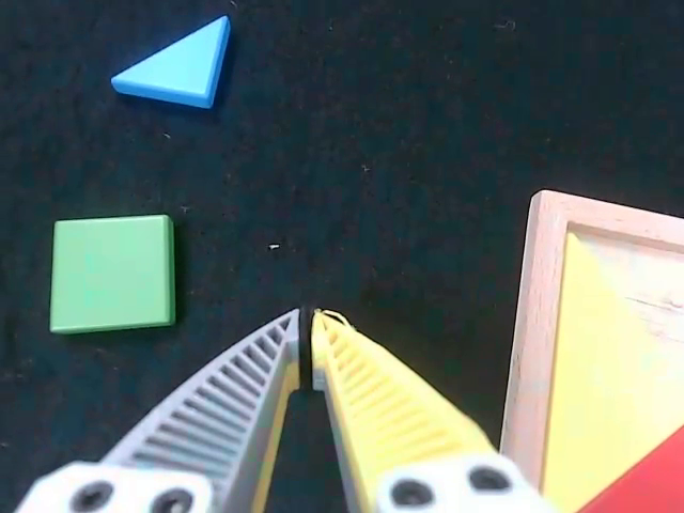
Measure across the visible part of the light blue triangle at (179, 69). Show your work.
True size ≈ 2.5 cm
Edge pixels: (167, 47), (200, 107)
Size in pixels = √((200 − 167)² + (107 − 47)²) = 68 px
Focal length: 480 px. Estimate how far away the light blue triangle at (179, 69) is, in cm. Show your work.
Distance = focal length × true size ÷ size in pixels = 480 × 2.5 ÷ 68 = 17.6 cm
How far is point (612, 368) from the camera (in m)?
0.160
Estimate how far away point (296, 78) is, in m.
0.180
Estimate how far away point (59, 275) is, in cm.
15.1
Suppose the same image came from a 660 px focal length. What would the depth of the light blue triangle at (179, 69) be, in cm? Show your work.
Distance = focal length × true size ÷ size in pixels = 660 × 2.5 ÷ 68 = 24.3 cm
